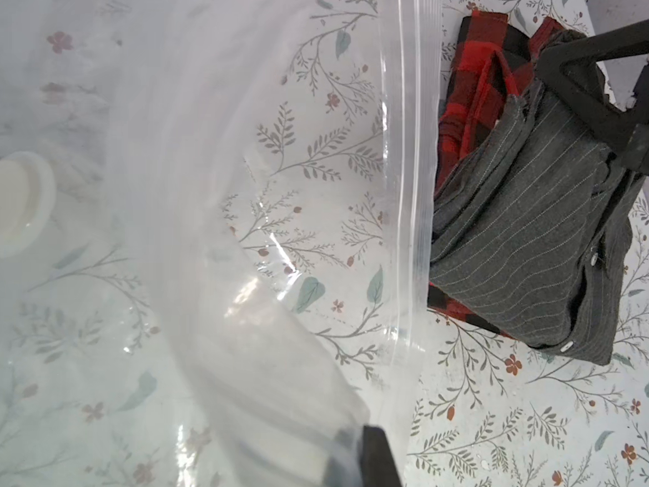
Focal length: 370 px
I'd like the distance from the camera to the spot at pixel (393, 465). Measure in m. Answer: The depth is 0.07 meters.
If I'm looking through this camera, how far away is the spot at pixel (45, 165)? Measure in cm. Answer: The camera is 29 centimeters from the spot at pixel (45, 165).
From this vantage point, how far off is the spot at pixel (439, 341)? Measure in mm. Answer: Roughly 319 millimeters from the viewpoint.
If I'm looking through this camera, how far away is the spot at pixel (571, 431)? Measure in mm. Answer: It's 343 millimeters away.
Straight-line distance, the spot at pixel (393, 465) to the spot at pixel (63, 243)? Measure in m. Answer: I get 0.28 meters.
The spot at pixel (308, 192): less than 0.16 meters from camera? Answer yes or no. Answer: no
